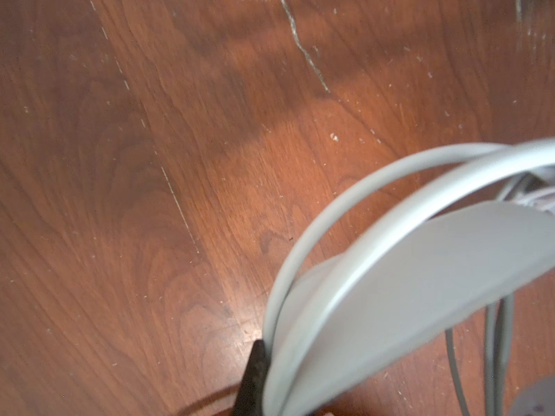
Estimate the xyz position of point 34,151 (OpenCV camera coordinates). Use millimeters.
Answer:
(-130, -28, 123)

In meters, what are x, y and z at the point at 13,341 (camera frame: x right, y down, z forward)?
(-0.160, 0.075, 0.134)

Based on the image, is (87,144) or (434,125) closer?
(87,144)

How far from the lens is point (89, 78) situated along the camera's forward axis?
0.123 m

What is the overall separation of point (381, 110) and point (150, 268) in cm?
17.2

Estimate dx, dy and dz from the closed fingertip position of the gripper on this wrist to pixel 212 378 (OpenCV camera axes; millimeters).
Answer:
(-43, 58, 68)

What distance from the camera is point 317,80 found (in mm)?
143

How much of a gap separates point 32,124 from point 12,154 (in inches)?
0.74

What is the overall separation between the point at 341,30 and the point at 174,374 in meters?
0.231

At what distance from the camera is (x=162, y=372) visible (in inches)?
6.03

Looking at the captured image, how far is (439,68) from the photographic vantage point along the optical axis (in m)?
0.155

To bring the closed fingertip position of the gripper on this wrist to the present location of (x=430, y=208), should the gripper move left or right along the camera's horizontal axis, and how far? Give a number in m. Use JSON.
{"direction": "right", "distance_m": 0.039}

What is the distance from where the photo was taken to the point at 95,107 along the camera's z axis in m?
0.125

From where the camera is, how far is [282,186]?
14.9cm

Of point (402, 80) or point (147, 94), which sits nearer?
point (147, 94)

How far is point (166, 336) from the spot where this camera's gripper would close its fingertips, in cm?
9.5

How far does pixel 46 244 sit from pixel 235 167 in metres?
0.115

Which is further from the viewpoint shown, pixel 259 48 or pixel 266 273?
pixel 266 273

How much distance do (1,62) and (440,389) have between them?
35.9 cm

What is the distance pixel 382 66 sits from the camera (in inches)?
5.86

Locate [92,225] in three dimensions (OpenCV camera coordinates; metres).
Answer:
(-0.108, 0.010, 0.133)

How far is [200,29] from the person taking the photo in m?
0.129

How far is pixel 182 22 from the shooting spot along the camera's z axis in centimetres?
12.7

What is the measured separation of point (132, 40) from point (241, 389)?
0.159 metres

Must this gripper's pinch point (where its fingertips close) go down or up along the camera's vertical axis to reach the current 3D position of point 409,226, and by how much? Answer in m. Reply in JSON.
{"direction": "up", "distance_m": 0.050}
